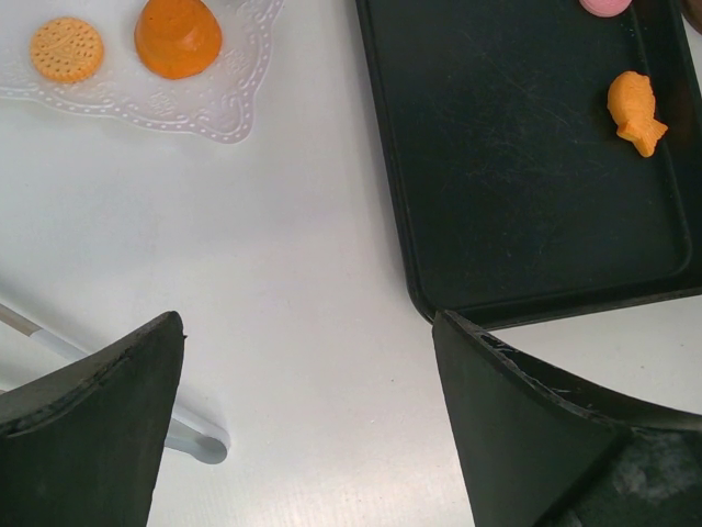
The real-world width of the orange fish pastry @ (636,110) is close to 0.032 metres.
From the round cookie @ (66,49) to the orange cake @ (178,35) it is 0.080 metres.
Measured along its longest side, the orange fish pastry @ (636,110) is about 0.065 metres.
